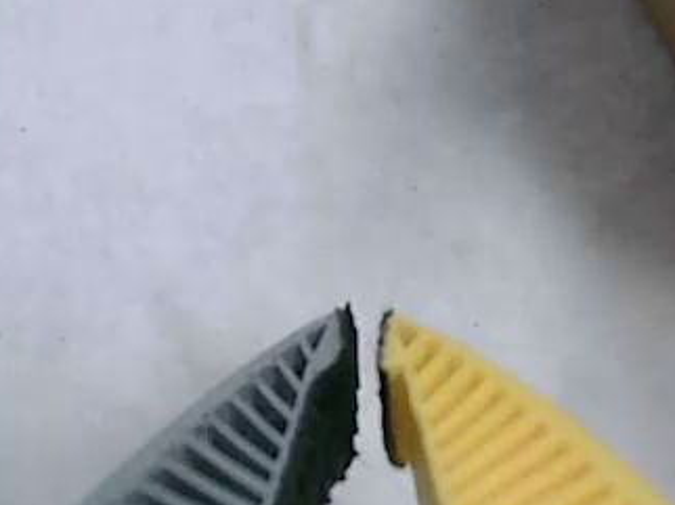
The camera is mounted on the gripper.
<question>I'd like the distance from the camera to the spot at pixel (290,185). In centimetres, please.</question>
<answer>About 20.4 cm.</answer>
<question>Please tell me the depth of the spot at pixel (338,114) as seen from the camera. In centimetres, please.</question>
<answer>About 20.7 cm.</answer>
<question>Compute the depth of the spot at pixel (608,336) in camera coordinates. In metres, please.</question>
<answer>About 0.176 m.</answer>
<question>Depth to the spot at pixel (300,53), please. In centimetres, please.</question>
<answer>About 21.4 cm.</answer>
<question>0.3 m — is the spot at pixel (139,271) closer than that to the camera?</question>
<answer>Yes.</answer>
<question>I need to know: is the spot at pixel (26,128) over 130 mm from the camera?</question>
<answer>Yes.</answer>
